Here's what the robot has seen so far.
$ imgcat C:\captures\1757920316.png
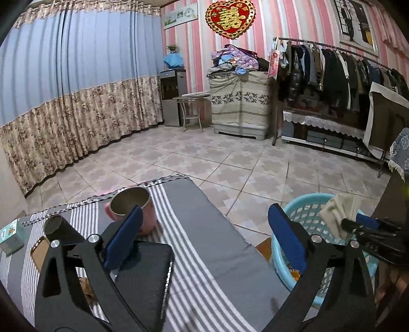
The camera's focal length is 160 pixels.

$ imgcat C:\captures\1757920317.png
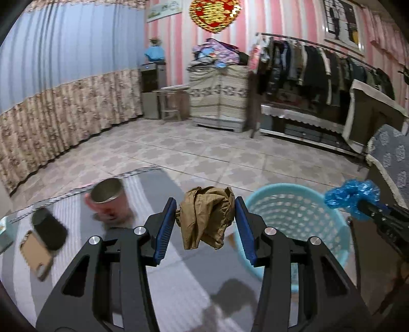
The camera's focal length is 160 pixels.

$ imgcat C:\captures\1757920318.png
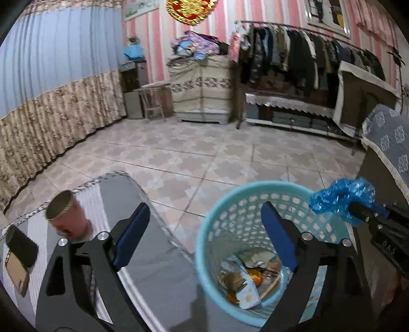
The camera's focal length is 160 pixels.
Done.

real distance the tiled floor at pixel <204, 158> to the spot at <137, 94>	181 cm
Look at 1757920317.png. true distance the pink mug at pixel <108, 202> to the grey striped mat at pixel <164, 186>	16 cm
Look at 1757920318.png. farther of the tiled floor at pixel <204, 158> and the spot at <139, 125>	the spot at <139, 125>
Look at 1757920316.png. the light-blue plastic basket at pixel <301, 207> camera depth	28 cm
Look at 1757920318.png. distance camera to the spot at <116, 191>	30 cm
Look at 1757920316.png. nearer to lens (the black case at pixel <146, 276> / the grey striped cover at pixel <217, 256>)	the black case
